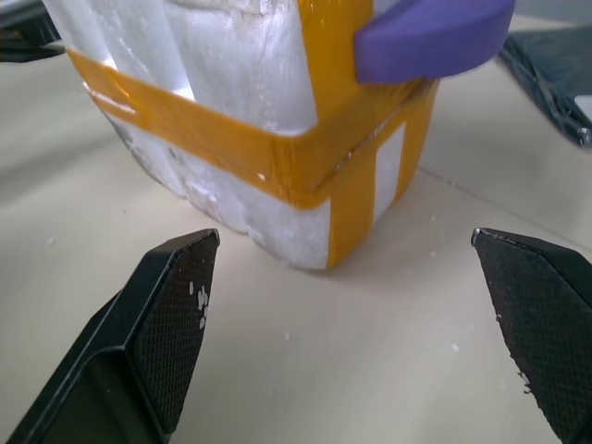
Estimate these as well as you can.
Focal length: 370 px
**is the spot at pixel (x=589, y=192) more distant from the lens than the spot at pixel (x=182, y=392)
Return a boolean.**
true

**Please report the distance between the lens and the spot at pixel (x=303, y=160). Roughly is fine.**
Around 173 millimeters.

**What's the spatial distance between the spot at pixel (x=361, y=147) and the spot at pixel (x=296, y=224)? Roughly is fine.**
Close to 59 millimeters.

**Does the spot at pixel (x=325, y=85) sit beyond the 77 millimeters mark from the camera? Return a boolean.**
true

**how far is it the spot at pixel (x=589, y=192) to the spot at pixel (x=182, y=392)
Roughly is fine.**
roughly 375 millimeters

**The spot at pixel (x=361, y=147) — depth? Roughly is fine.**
Close to 206 millimeters.

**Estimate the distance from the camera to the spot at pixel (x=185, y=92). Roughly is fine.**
It's roughly 195 millimeters from the lens.

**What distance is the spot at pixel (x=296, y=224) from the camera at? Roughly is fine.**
Somewhere near 221 millimeters.

